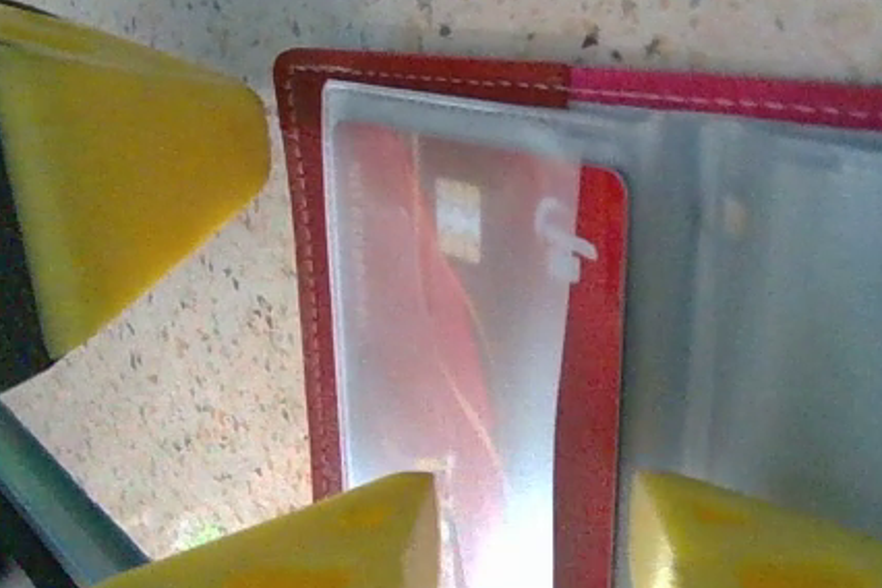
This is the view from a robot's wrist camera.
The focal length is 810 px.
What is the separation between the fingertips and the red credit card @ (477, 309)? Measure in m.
~0.034 meters
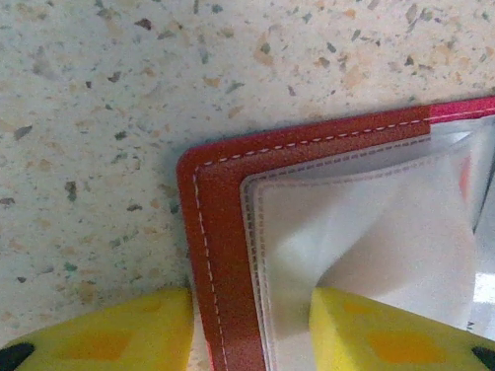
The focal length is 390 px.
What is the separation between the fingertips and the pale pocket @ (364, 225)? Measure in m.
~0.033 meters
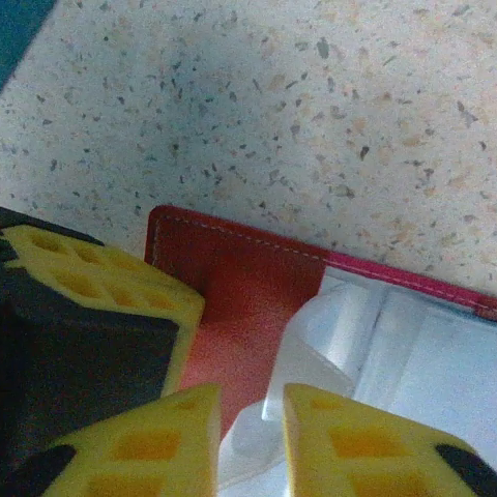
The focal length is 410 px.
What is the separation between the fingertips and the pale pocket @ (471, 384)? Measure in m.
~0.065 meters
